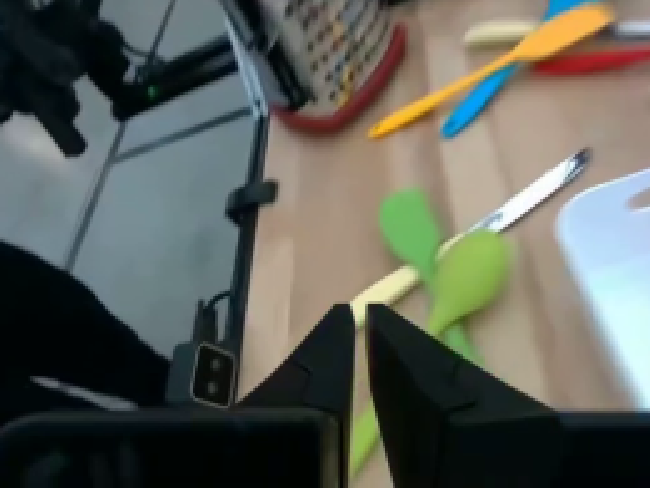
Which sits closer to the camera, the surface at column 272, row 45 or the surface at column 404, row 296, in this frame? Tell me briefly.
The surface at column 404, row 296 sits closer.
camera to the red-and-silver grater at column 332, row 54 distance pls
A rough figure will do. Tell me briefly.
I'd say 402 mm.
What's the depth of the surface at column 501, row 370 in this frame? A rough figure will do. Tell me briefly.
The depth is 266 mm.
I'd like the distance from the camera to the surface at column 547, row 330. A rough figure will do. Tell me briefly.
267 mm from the camera.
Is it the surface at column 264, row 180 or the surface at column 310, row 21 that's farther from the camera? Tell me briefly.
The surface at column 264, row 180 is more distant.
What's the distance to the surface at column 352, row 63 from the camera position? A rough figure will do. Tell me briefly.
The camera is 419 mm from the surface at column 352, row 63.
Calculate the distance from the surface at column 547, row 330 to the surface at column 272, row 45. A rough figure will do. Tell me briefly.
Close to 308 mm.
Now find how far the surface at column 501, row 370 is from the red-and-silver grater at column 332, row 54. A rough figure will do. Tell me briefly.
They're about 302 mm apart.
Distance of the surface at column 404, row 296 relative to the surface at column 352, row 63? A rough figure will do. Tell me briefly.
My estimate is 237 mm.
